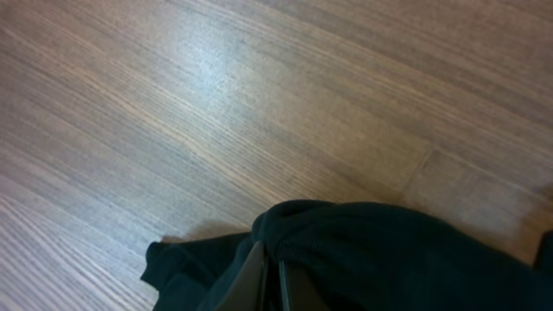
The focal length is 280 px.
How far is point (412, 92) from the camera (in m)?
0.20
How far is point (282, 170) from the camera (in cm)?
21.4
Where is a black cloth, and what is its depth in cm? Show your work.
Location: (389, 260)
Edges: (146, 254), (509, 256)
Apparent size = sqrt((509 - 146)**2 + (256 - 254)**2) = 363 px
Real size ~ 26.6 cm
Distance from the camera = focal length * real size / apparent size = 280 * 26.6 / 363 = 20.5 cm
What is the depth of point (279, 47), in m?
0.21
